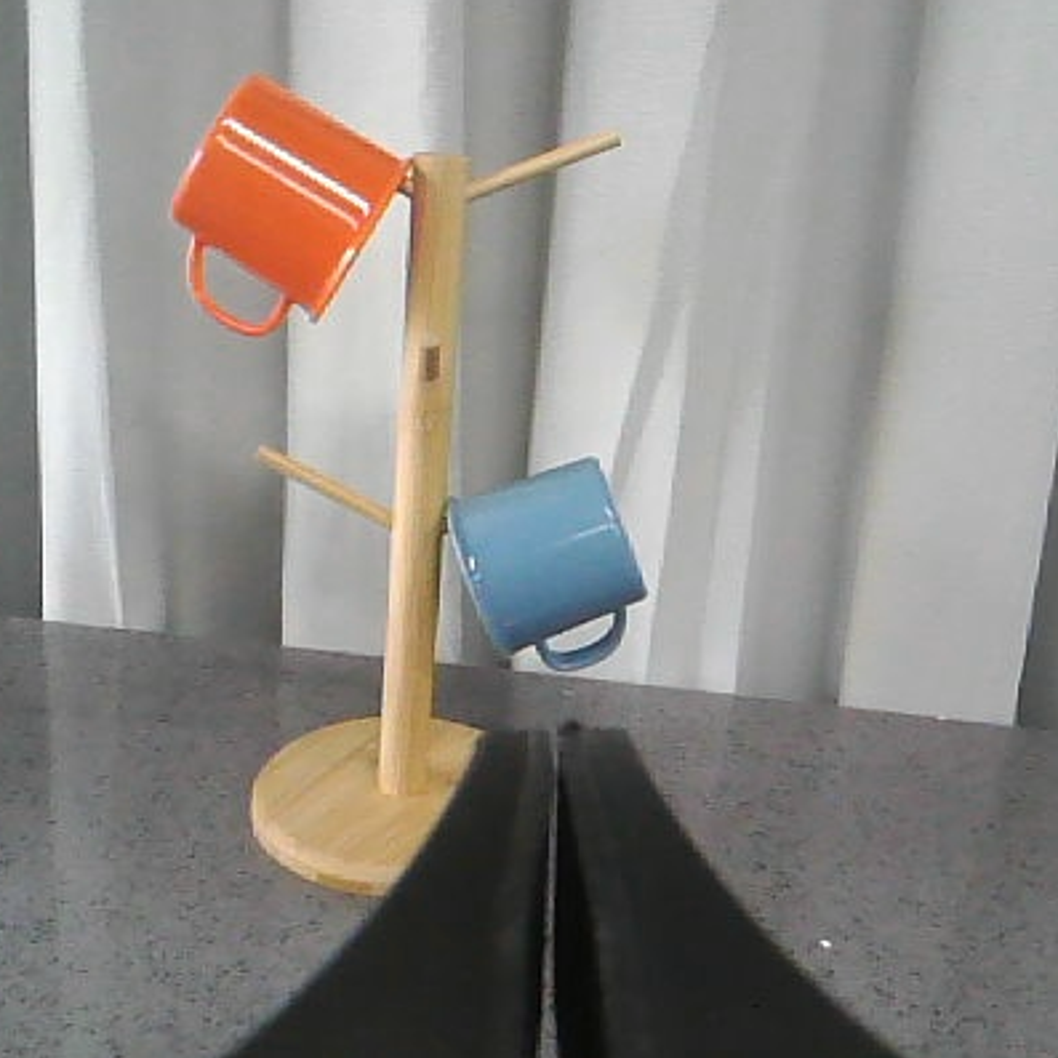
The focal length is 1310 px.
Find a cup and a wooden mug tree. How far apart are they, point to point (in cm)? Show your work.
Cup: at (547, 563), depth ≈ 53.0 cm
Wooden mug tree: at (347, 803), depth ≈ 57.7 cm
Offset across the image ≈ 13.9 cm
Depth offset = 57.7 - 53.0 = 4.7 cm
Straight-line distance = √(offset across the image² + depth offset²) = √(13.9² + 4.7²) = 14.7 cm
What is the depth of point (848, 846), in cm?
60.1
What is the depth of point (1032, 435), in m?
0.660
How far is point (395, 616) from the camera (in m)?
0.566
